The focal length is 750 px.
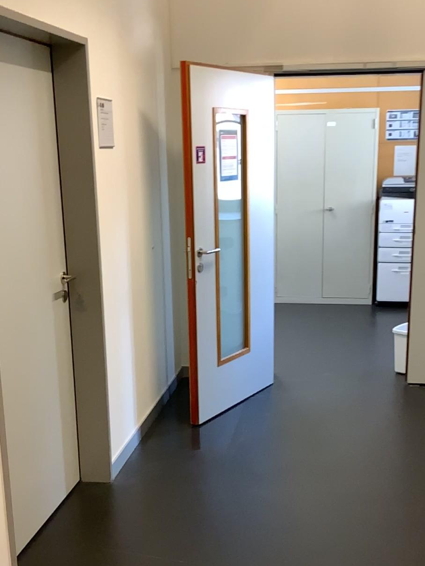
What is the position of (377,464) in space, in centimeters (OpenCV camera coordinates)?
(83, 92, 371)

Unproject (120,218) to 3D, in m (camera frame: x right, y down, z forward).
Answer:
(-0.46, -0.32, 3.80)

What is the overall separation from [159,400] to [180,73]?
203cm

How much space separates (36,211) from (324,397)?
2366mm

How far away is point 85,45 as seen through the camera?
3.24m

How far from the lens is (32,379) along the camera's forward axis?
10.3 feet

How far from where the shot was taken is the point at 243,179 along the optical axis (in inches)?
182

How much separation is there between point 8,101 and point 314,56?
238 centimetres

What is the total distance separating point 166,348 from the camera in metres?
4.87

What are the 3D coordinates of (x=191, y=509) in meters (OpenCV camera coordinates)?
(-0.10, 1.01, 3.30)

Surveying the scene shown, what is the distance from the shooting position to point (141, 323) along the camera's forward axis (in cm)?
462

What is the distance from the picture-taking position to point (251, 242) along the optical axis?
472cm

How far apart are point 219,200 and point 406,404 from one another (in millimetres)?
1712

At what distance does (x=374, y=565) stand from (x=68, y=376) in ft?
5.24

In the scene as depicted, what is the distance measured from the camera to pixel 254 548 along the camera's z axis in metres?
2.96

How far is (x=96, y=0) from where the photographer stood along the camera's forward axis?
11.1 ft

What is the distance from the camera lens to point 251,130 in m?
4.61

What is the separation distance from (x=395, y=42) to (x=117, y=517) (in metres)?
3.22
